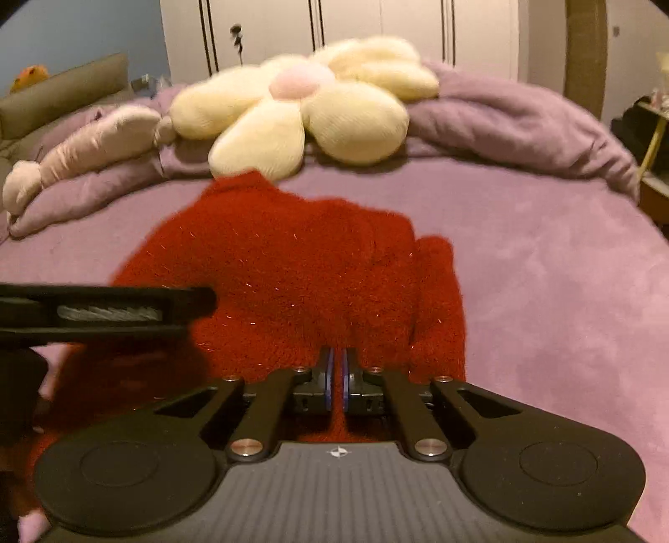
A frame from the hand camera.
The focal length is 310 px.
Input: the spot at pixel <547, 199> vs the spot at pixel <209, 106>, which is further away
Output: The spot at pixel <209, 106>.
Input: Estimate depth: the spot at pixel <144, 223>.
Output: About 0.413 meters.
Input: distance camera the pale pink pillow at <92, 154>
Output: About 0.492 meters.
Input: I'm trying to figure out how much farther back the spot at pixel <515, 217> is than the spot at pixel <205, 510>. Any idea?
Output: About 0.282 meters.
Input: From this vantage point, how far off is the spot at pixel <578, 432>?
Output: About 0.050 meters.
